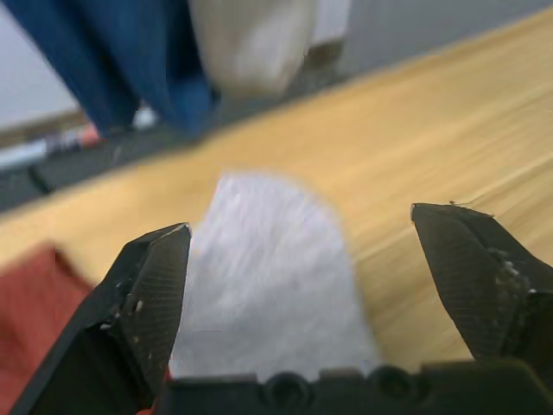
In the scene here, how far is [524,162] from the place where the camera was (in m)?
0.191

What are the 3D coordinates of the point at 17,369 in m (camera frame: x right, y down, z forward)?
(-0.101, 0.064, 0.128)

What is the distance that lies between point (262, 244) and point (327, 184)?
0.050 metres

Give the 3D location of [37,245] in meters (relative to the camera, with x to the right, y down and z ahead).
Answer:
(-0.118, 0.020, 0.163)

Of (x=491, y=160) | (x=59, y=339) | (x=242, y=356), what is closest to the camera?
(x=59, y=339)

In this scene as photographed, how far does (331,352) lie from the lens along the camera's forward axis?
13.9 centimetres

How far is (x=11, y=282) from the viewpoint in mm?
147

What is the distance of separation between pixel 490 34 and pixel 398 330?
22.3cm

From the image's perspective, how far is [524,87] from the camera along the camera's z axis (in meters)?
0.217

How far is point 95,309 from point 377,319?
0.119 metres

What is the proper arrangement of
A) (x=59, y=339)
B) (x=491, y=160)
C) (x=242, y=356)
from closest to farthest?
(x=59, y=339) → (x=242, y=356) → (x=491, y=160)

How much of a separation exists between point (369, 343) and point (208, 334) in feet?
0.221

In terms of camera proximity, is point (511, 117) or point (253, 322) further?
point (511, 117)

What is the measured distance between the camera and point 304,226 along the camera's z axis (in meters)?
0.168

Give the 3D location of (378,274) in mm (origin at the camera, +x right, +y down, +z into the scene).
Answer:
(46, 33, 158)

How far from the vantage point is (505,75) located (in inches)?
8.76

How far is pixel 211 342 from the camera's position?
0.138m

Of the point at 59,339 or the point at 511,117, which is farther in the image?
the point at 511,117

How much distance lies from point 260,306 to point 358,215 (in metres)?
0.067

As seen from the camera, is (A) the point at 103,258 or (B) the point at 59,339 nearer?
(B) the point at 59,339

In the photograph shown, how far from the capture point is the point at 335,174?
0.613 feet

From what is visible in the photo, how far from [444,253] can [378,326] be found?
0.072 meters

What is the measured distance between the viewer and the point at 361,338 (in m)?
0.143
